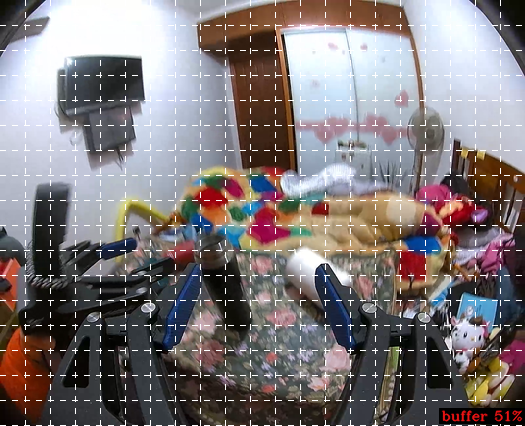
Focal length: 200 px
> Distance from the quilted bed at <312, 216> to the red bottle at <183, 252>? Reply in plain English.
The direct distance between the red bottle at <183, 252> and the quilted bed at <312, 216> works out to 55 cm.
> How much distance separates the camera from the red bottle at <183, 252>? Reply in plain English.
From where the picture was taken, the red bottle at <183, 252> is about 54 cm away.
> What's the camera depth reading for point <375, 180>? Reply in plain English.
From the look of it, point <375, 180> is 196 cm from the camera.
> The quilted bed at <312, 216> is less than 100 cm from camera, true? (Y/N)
Y
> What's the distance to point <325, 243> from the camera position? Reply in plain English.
The distance between the lens and point <325, 243> is 71 cm.
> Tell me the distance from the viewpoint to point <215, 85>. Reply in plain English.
Along the camera's viewing axis, point <215, 85> is 237 cm out.
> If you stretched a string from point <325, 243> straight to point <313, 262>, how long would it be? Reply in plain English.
As the crow flies, point <325, 243> to point <313, 262> is 35 cm.
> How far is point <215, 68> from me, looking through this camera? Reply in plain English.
The estimated depth of point <215, 68> from the camera is 229 cm.
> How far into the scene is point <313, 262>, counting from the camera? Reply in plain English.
Measured from the camera, point <313, 262> is 39 cm away.
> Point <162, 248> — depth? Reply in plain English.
From where the picture was taken, point <162, 248> is about 84 cm away.
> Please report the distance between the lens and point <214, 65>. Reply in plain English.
The estimated depth of point <214, 65> from the camera is 224 cm.
